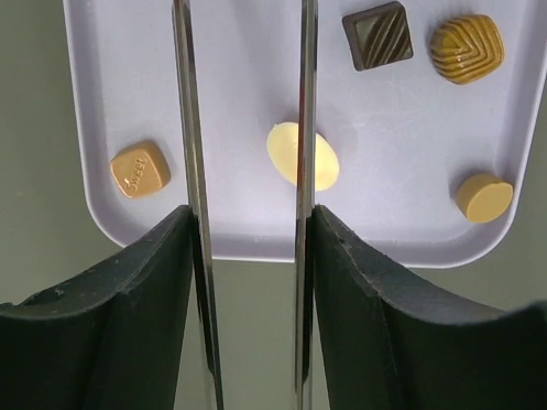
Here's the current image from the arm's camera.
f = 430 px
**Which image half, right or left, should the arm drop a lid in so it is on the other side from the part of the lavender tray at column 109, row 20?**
right

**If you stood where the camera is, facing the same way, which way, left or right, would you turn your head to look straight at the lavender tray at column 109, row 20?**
left

